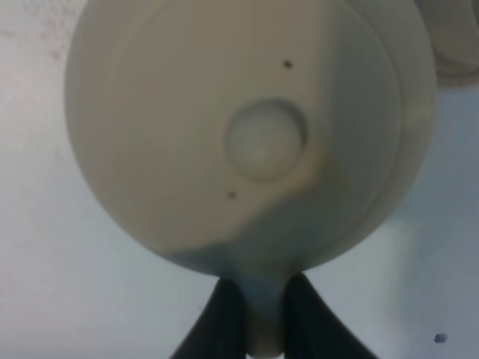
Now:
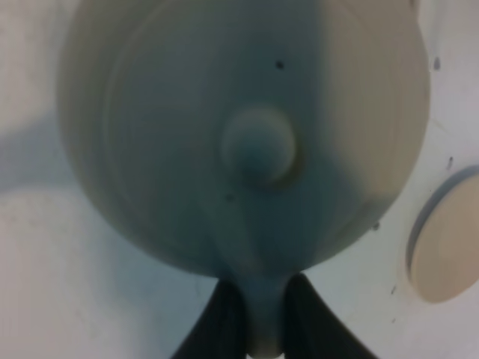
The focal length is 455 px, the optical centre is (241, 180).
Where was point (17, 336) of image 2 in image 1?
[141, 318]
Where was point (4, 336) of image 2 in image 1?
[131, 316]
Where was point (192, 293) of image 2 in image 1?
hidden
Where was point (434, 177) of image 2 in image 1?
out of view
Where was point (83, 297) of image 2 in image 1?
[201, 294]
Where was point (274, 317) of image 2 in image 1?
moved
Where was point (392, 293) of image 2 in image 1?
out of view
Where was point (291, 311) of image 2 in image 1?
on the gripper
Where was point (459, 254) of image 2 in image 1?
out of view
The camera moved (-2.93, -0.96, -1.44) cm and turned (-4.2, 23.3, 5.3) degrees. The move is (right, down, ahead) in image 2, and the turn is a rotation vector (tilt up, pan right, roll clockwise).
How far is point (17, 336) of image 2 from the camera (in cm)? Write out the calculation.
Match in image 1: (141, 318)
Lens distortion: small
Corrected for the turn = (141, 318) rotated by (4.2, -23.3, -5.3) degrees = (-65, 324)
Shift in x = -65 - 17 = -82 px
Pixels from centre = -65 - 241 = -306 px
Depth = (focal length * move right - pixels from centre * move ahead) / shift = (455 * (-2.93) - (-306) * (-1.44)) / (-82) = (-1333.15 - 440.64) / (-82) = -1773.79 / (-82) = 21.6 cm
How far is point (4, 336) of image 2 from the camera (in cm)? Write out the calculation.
Match in image 1: (131, 316)
Lens distortion: small
Corrected for the turn = (131, 316) rotated by (4.2, -23.3, -5.3) degrees = (-79, 325)
Shift in x = -79 - 4 = -83 px
Pixels from centre = -79 - 241 = -320 px
Depth = (focal length * move right - pixels from centre * move ahead) / shift = (455 * (-2.93) - (-320) * (-1.44)) / (-83) = (-1333.15 - 460.8) / (-83) = -1793.95 / (-83) = 21.6 cm
